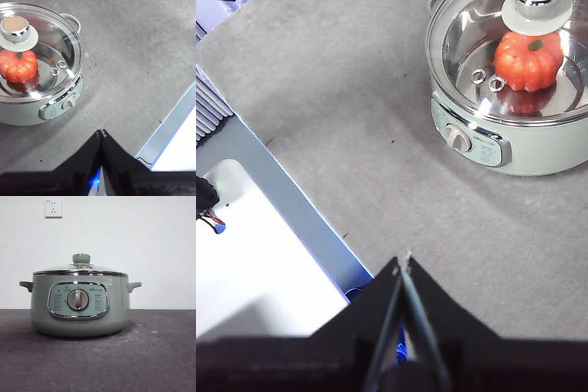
[request] What's the depth of the pot at <543, 146> in this frame? Answer in mm.
[reply] The pot at <543, 146> sits about 391mm away.
[request] What's the depth of pixel <230, 212> in this frame? Answer in mm.
[reply] Pixel <230, 212> sits about 574mm away.
[request] What's the depth of pixel <416, 208> in this frame? Answer in mm.
[reply] Pixel <416, 208> sits about 507mm away.
[request] What's the depth of pixel <276, 208> in this frame? Answer in mm.
[reply] Pixel <276, 208> sits about 558mm away.
[request] What's the depth of pixel <568, 292> in this frame? Answer in mm.
[reply] Pixel <568, 292> sits about 420mm away.
